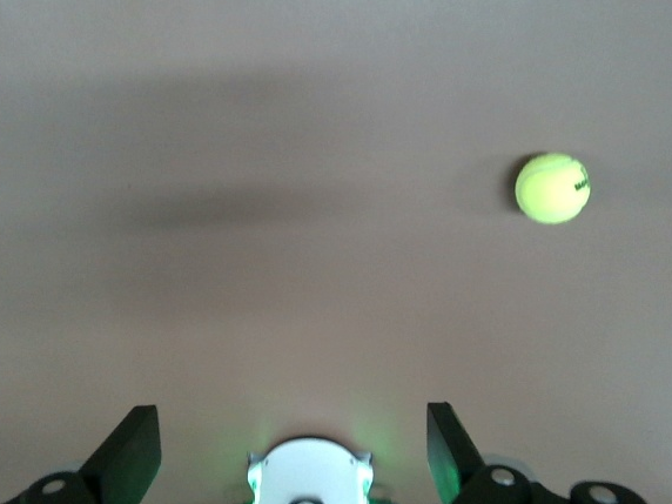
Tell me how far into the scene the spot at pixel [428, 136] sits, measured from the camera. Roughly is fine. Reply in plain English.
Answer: The z-distance from the camera to the spot at pixel [428, 136] is 465 millimetres.
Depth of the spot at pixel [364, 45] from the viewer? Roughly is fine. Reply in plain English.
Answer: From where the picture was taken, the spot at pixel [364, 45] is about 424 millimetres away.
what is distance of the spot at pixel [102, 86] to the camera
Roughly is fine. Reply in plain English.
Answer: The spot at pixel [102, 86] sits 434 millimetres from the camera.
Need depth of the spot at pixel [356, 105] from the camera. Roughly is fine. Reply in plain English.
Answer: The image puts the spot at pixel [356, 105] at a depth of 449 millimetres.
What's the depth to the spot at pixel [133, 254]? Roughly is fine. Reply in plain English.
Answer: The distance from the camera to the spot at pixel [133, 254] is 521 millimetres.
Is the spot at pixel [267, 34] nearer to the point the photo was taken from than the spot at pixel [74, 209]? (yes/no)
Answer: yes
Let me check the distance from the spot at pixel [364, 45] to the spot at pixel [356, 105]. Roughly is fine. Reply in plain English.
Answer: In the real scene, the spot at pixel [364, 45] and the spot at pixel [356, 105] are separated by 55 millimetres, point to point.
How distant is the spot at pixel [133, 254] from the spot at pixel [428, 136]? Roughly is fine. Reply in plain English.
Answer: Going straight from the spot at pixel [428, 136] to the spot at pixel [133, 254] covers 355 millimetres.
